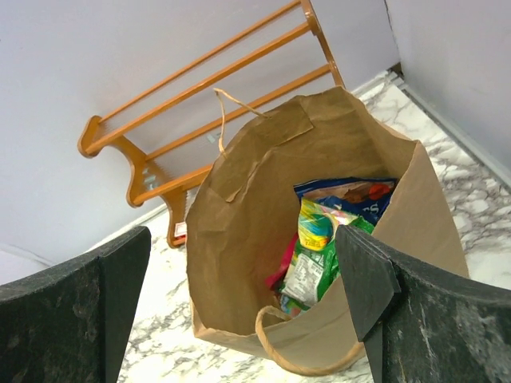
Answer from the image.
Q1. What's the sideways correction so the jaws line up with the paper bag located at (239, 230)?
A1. 1.3 centimetres to the left

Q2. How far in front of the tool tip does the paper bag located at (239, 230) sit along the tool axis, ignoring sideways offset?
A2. 13.8 centimetres

